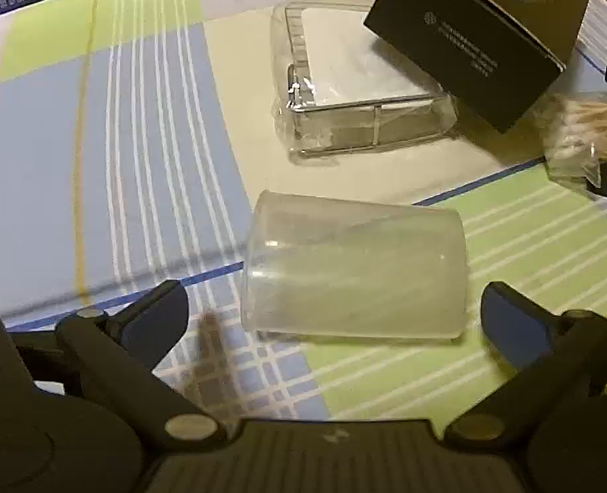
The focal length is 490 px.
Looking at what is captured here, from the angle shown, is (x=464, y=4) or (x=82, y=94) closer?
(x=464, y=4)

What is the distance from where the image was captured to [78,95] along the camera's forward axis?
0.243 m

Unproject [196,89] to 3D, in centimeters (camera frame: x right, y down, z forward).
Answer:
(-5.6, -8.0, 23.9)

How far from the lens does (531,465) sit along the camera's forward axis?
0.173ft

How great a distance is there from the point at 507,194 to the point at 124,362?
169 millimetres

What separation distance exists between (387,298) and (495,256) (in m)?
0.054

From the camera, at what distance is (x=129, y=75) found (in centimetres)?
25.0

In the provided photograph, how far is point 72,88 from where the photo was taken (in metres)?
0.248

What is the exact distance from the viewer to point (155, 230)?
0.196 m

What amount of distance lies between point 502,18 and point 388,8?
1.89 inches

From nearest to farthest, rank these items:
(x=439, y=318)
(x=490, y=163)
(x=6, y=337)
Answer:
(x=6, y=337) → (x=439, y=318) → (x=490, y=163)

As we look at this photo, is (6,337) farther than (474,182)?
No

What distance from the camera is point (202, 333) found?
0.172m

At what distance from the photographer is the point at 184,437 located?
63 millimetres

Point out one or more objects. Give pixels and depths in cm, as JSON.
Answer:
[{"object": "cup", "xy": [355, 266], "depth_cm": 15.8}]

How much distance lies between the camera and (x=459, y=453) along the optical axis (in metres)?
0.059

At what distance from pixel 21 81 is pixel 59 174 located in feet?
0.319

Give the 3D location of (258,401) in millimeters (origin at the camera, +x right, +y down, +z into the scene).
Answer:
(-15, 52, 158)
